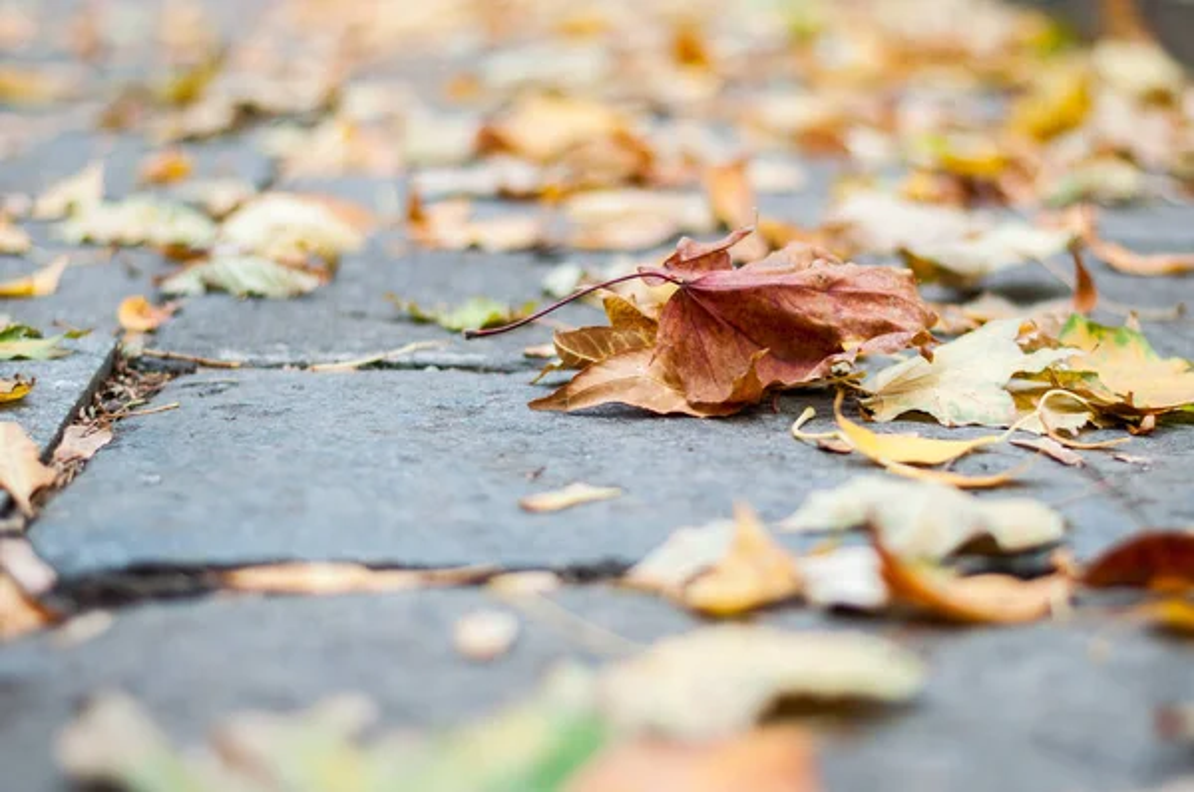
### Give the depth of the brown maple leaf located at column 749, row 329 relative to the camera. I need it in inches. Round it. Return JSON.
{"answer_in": 19}

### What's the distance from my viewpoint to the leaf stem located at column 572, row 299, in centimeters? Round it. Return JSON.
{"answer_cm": 47}

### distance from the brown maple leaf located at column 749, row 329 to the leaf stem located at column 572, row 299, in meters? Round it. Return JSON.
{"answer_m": 0.04}

